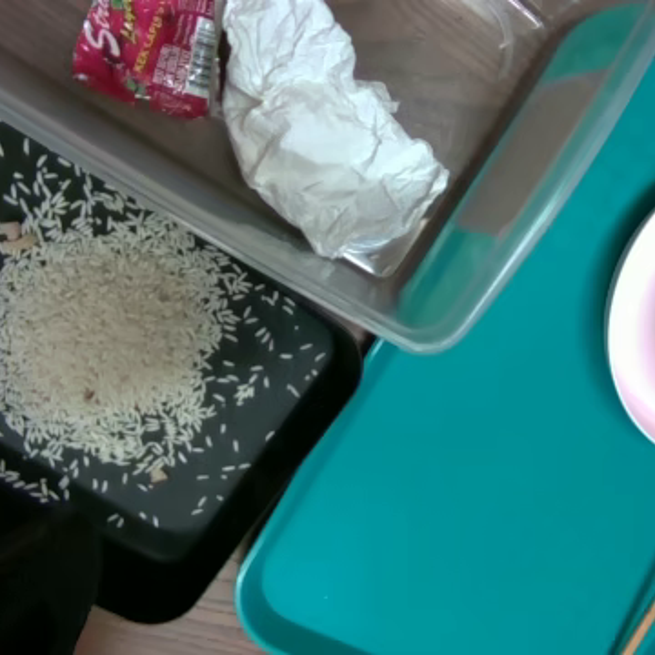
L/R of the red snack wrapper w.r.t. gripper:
Left
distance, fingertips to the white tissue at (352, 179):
19.1 centimeters
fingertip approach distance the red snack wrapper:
21.4 centimeters
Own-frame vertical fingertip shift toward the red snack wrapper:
Up
